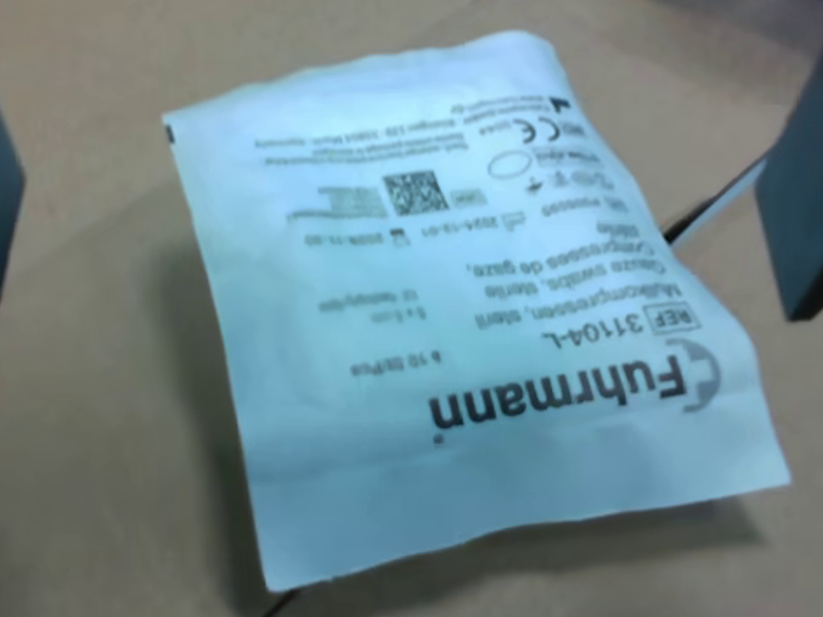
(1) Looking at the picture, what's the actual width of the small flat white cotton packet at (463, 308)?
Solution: 0.067 meters
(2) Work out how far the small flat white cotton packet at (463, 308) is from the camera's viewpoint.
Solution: 0.146 meters
